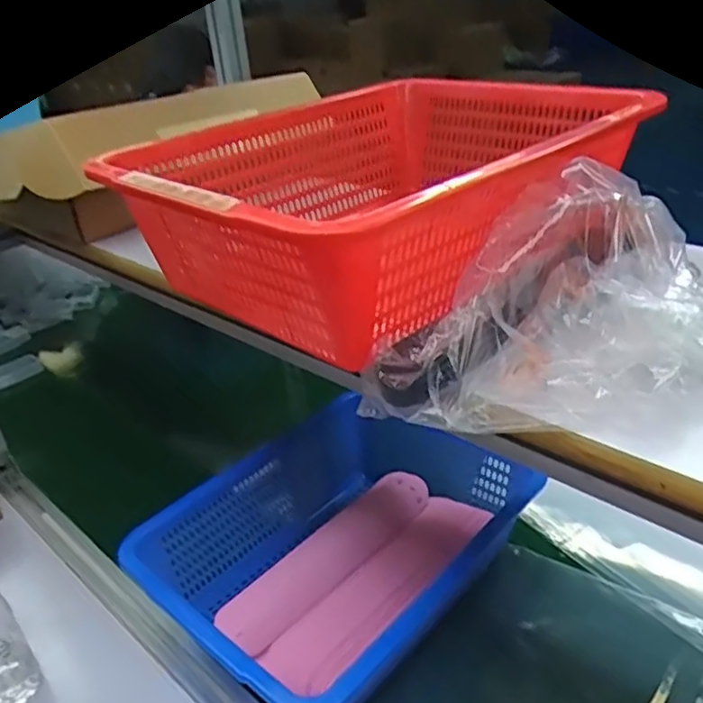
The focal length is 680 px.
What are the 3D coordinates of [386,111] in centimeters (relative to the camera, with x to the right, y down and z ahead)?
(3.7, -25.5, 72.2)

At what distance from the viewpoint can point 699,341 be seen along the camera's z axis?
39.2 centimetres

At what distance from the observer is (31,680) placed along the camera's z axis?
2.185 feet

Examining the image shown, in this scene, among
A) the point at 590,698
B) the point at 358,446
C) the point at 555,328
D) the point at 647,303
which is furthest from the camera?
the point at 358,446

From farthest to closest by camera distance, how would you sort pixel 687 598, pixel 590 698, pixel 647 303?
pixel 687 598, pixel 590 698, pixel 647 303

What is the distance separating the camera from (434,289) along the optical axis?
458 millimetres

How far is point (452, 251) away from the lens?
446mm

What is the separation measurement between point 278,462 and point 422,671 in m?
0.289

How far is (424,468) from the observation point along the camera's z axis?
99.5 centimetres

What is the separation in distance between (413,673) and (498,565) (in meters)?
0.165

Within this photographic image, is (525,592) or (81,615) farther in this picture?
(81,615)

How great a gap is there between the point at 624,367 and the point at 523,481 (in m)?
0.370

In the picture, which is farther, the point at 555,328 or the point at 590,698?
the point at 590,698

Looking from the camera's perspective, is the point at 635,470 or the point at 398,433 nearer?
the point at 635,470

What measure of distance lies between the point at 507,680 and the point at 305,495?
0.324m

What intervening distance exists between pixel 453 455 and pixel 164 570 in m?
0.463

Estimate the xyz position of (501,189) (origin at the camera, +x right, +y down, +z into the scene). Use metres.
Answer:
(0.097, -0.105, 0.440)

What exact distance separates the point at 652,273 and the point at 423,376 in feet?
0.566

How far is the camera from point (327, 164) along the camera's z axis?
69.2 centimetres

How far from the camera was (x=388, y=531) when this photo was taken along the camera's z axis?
0.780 m

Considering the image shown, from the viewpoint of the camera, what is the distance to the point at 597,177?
434 millimetres

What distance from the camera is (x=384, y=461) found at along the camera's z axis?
952 millimetres

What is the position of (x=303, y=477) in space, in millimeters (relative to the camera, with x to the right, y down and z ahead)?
(-61, 160, 862)
